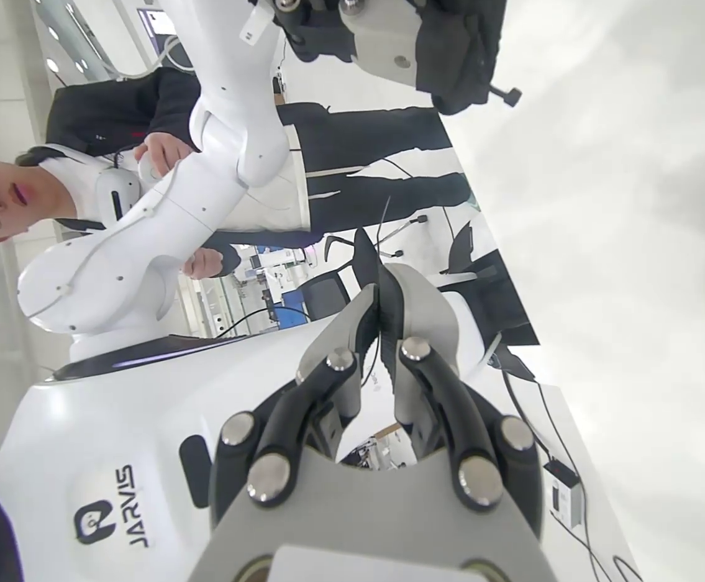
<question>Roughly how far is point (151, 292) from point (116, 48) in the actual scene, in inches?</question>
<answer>220.6 in or so.</answer>
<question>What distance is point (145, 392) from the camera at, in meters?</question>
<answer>Somewhere near 0.315 m.</answer>
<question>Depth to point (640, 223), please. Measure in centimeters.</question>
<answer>That's 25.2 cm.</answer>
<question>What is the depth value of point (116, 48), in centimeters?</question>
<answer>Around 393.2 cm.</answer>
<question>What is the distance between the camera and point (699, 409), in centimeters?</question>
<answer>About 24.8 cm.</answer>
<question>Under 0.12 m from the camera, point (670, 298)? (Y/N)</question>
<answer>N</answer>
